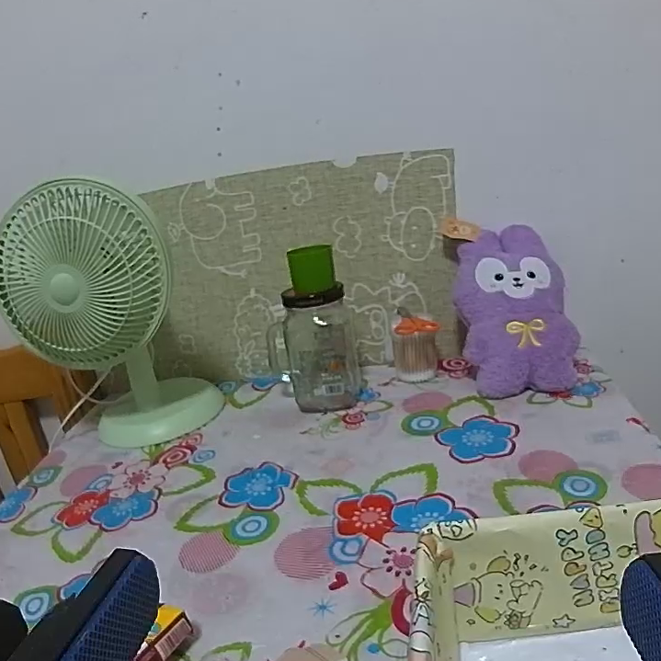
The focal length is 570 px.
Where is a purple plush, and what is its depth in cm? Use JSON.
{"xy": [508, 282], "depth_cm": 64.5}
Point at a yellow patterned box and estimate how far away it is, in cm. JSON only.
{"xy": [533, 573], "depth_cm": 28.6}
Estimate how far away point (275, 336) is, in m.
0.78
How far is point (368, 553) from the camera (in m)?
0.42
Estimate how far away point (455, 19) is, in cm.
60.3
